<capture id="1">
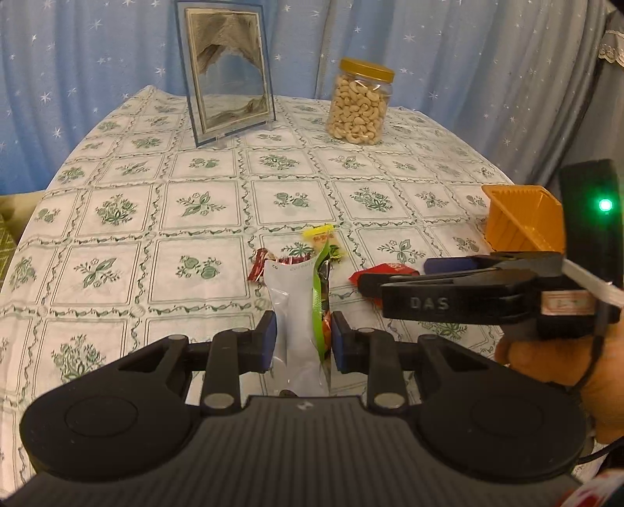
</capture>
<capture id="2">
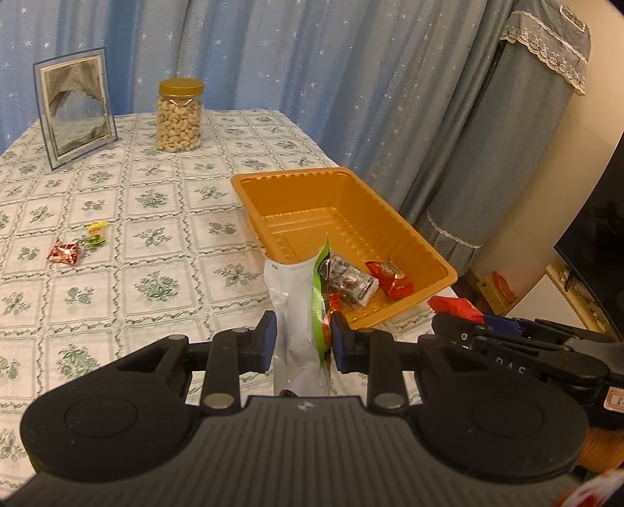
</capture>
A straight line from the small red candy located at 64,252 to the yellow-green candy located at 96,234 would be 6 cm long.
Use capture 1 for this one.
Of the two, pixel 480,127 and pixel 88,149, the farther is pixel 480,127.
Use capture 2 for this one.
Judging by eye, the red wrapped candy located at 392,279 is 36 cm from the camera.
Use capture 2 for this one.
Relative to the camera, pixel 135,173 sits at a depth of 44 cm.
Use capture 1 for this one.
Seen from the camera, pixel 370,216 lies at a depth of 32 cm.
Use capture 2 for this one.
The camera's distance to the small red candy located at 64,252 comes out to 27 cm.
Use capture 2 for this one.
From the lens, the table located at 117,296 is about 27 cm away.
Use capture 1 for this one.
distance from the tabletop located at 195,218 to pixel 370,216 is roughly 19 cm
